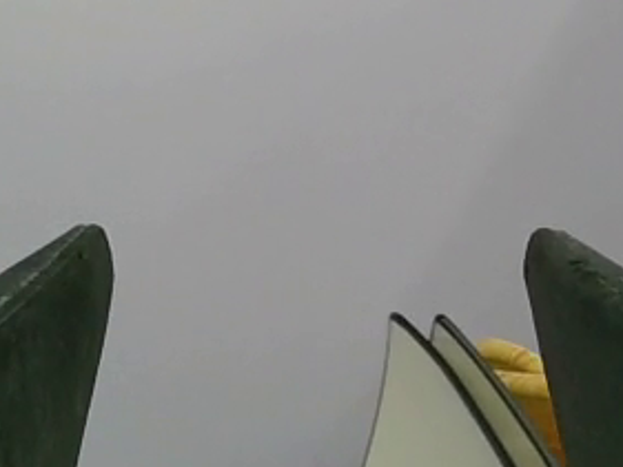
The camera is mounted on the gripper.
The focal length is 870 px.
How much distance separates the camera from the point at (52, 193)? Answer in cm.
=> Somewhere near 57.8 centimetres.
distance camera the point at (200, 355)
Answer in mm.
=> Estimated at 607 millimetres.
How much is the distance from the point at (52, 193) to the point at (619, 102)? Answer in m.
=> Around 0.455 metres, point to point.
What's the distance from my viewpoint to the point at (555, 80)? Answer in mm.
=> 689 millimetres, roughly.
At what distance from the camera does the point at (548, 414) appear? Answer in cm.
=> 37.6 centimetres.
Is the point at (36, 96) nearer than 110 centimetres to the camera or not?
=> yes
